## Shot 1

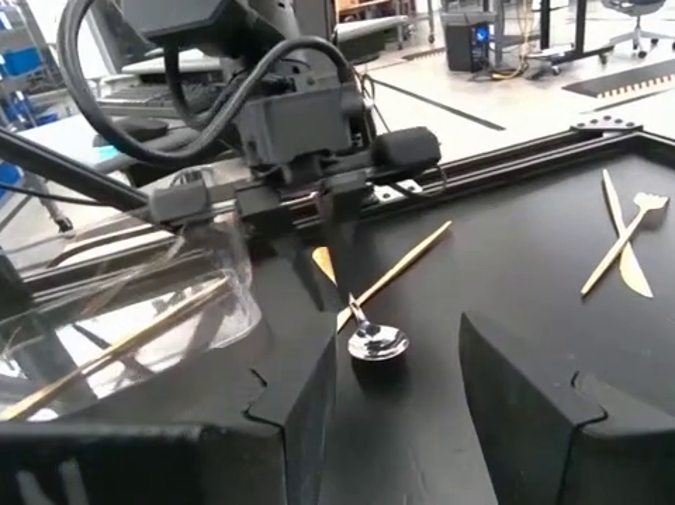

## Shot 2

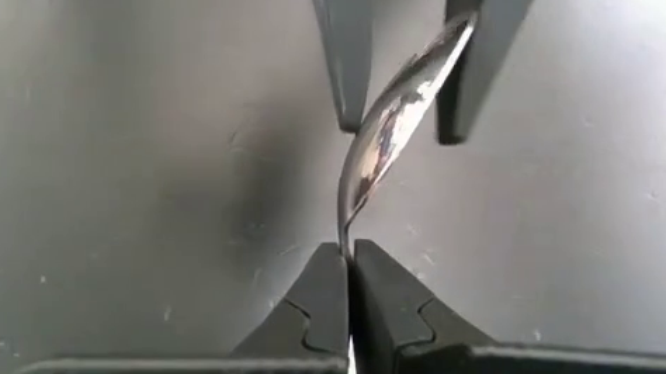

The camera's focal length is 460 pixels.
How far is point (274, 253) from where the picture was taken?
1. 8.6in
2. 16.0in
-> 1.
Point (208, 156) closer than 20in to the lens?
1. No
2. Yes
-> 2.
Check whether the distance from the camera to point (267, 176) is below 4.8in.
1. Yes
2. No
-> 2.
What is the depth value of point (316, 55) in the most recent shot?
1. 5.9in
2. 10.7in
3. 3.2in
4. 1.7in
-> 2.
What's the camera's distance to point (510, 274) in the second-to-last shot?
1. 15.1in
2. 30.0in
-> 1.
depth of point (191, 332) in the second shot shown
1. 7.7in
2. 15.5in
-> 1.
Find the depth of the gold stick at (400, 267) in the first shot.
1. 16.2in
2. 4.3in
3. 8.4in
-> 1.
